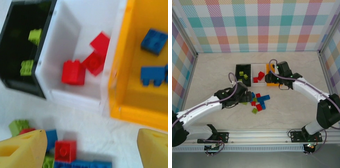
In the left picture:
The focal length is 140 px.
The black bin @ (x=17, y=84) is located 9.4 inches from the end effector's fingertips.
